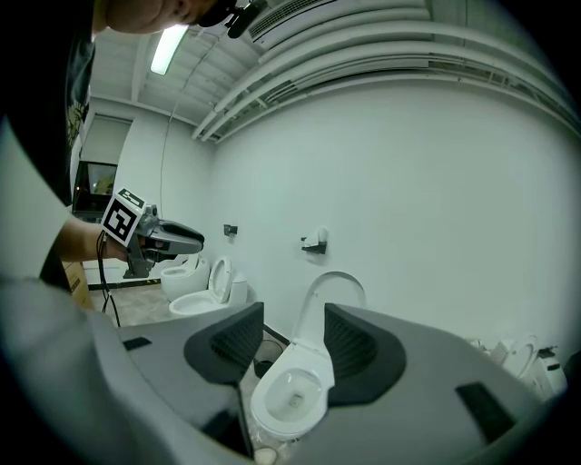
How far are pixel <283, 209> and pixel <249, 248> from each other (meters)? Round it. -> around 0.6 m
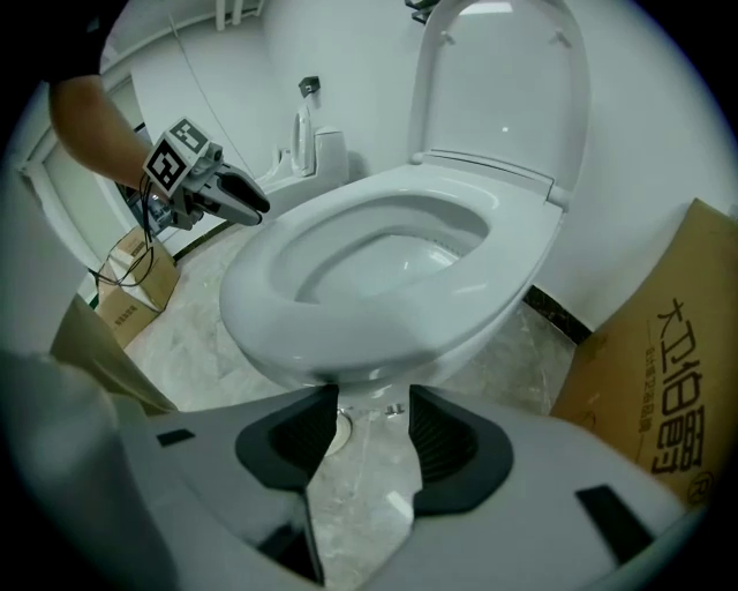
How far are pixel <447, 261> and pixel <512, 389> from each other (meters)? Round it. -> around 0.5 m
